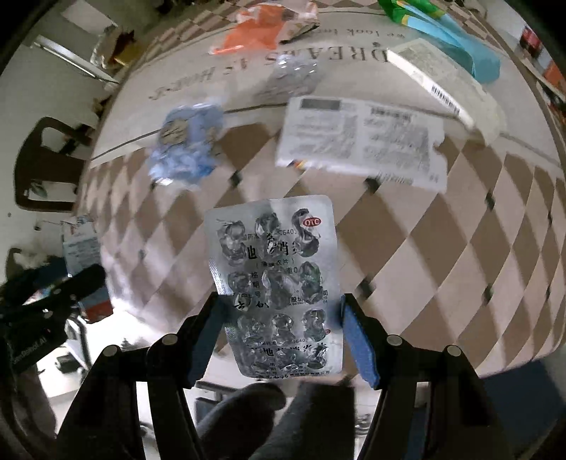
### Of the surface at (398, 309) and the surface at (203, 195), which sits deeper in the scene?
I'd go with the surface at (203, 195).

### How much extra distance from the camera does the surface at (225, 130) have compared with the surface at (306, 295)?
Looks like 4.8 inches.

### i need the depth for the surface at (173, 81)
I'd estimate 10.8 inches.

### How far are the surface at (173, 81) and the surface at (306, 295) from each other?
approx 16.3 inches

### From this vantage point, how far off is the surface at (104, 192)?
It's about 11.7 inches away.

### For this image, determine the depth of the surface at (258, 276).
Around 4.5 inches.

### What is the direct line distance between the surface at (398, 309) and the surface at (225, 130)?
Just about 10.7 inches.

